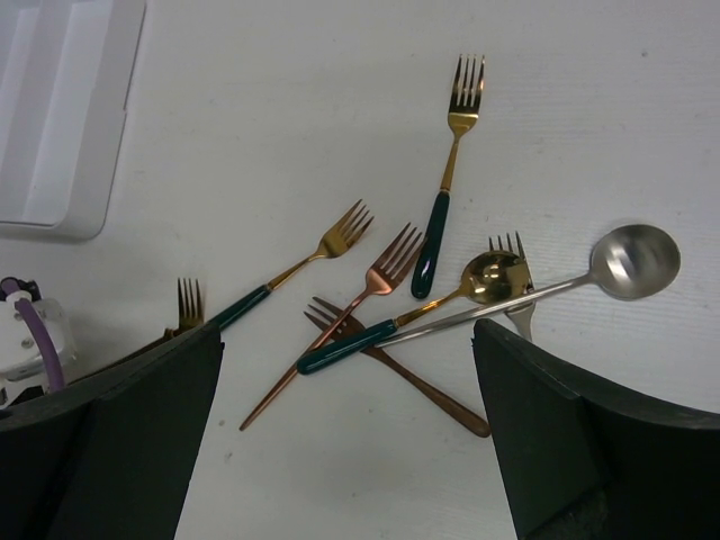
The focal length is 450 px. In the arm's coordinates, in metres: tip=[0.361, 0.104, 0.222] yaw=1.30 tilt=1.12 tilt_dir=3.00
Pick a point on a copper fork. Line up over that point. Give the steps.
Copper fork: at (470, 421)
Spot straight below the gripper: (426, 354)
Error right in the picture ≈ 0.030 m
Error up in the picture ≈ -0.048 m
Picture right, in the arm's axes = (cos(yaw), sin(yaw)) = (cos(1.30), sin(1.30)) = (0.267, 0.964)
Picture up, in the arm's axes = (-sin(yaw), cos(yaw)) = (-0.964, 0.267)
Move = error right × picture right + error up × picture up = 0.030 × (0.267, 0.964) + (-0.048) × (-0.964, 0.267) = (0.054, 0.016) m
Goal = tip + move = (0.361, 0.104) + (0.054, 0.016) = (0.415, 0.120) m
Distance to move = √(0.054² + 0.016²) = 0.056 m
Lined up before moving (within 0.02 m)? 0.056 ≥ 0.02, so no
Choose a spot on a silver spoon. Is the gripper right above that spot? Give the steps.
Silver spoon: at (636, 258)
Spot straight below the gripper: (426, 354)
Error right in the picture ≈ 0.142 m
Error up in the picture ≈ 0.056 m
Picture right, in the arm's axes = (cos(yaw), sin(yaw)) = (cos(1.30), sin(1.30)) = (0.267, 0.964)
Picture up, in the arm's axes = (-sin(yaw), cos(yaw)) = (-0.964, 0.267)
Move = error right × picture right + error up × picture up = 0.142 × (0.267, 0.964) + 0.056 × (-0.964, 0.267) = (-0.016, 0.152) m
Goal = tip + move = (0.361, 0.104) + (-0.016, 0.152) = (0.345, 0.256) m
Distance to move = √((-0.016)² + 0.152²) = 0.153 m
Lined up (within 0.02 m)? 0.153 ≥ 0.02, so no
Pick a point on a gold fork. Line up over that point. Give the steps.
Gold fork: at (464, 113)
Spot straight below the gripper: (426, 354)
Error right in the picture ≈ 0.041 m
Error up in the picture ≈ 0.187 m
Picture right, in the arm's axes = (cos(yaw), sin(yaw)) = (cos(1.30), sin(1.30)) = (0.267, 0.964)
Picture up, in the arm's axes = (-sin(yaw), cos(yaw)) = (-0.964, 0.267)
Move = error right × picture right + error up × picture up = 0.041 × (0.267, 0.964) + 0.187 × (-0.964, 0.267) = (-0.169, 0.089) m
Goal = tip + move = (0.361, 0.104) + (-0.169, 0.089) = (0.192, 0.193) m
Distance to move = √((-0.169)² + 0.089²) = 0.191 m
Lined up before moving (within 0.02 m)? 0.191 ≥ 0.02, so no
